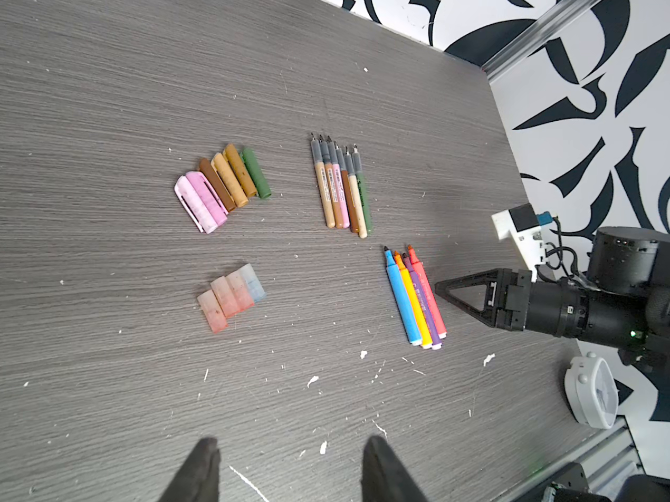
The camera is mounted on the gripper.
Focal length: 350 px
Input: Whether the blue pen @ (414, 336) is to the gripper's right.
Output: Yes.
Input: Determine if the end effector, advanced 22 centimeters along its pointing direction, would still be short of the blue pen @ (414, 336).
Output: Yes.
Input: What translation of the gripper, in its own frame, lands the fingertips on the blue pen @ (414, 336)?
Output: Right by 16.3 centimeters, down by 19.5 centimeters and forward by 29.4 centimeters.
